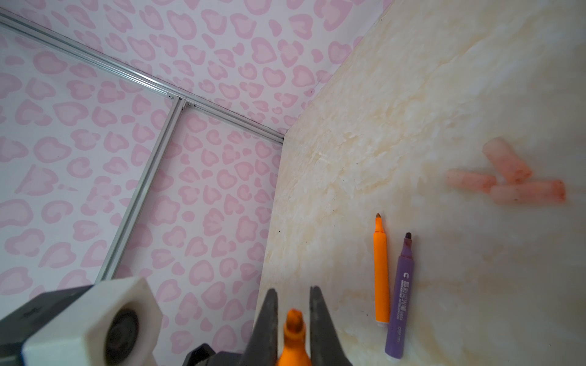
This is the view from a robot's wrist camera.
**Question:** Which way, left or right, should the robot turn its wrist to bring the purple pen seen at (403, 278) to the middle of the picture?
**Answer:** Right.

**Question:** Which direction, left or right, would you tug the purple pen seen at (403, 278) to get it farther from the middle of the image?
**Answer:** Right.

